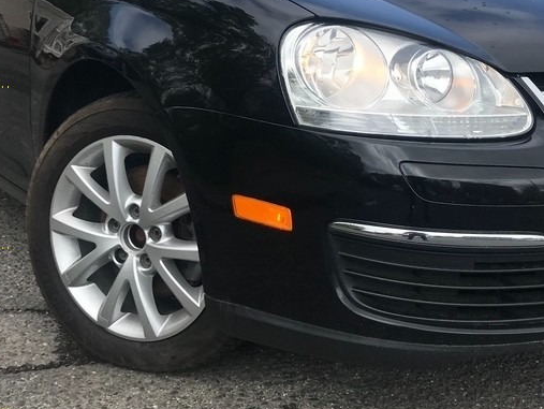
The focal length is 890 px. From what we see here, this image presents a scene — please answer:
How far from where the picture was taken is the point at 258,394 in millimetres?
2265

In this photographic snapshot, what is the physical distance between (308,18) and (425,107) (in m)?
0.32

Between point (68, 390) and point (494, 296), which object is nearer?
point (494, 296)

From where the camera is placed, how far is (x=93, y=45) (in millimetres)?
2252

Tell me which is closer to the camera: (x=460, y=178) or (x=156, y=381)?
(x=460, y=178)

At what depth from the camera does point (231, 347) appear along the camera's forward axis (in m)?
2.24

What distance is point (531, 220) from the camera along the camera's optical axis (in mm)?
1809

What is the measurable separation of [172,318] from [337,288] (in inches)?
20.9

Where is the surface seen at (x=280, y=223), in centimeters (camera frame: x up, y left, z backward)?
(-4, -2, -190)

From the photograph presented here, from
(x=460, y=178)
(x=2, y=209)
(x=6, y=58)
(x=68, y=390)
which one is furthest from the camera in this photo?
(x=2, y=209)

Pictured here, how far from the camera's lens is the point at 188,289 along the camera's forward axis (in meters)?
2.17

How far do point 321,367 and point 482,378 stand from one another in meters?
0.42

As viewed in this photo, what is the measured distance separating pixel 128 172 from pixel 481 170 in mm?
924

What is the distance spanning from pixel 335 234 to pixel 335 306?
165 millimetres

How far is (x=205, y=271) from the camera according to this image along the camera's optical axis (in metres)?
2.07

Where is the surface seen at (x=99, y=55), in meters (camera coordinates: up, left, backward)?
(0.37, 0.43, -2.23)

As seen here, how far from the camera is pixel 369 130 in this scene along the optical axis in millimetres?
1808

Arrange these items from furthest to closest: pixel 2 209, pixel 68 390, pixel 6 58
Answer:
pixel 2 209, pixel 6 58, pixel 68 390

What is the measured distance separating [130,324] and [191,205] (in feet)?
1.48

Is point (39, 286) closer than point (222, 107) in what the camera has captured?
No

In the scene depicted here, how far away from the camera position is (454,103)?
1.84 m

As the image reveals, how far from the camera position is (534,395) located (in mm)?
2247

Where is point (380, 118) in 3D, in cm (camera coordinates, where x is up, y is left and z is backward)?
(18, -22, -182)
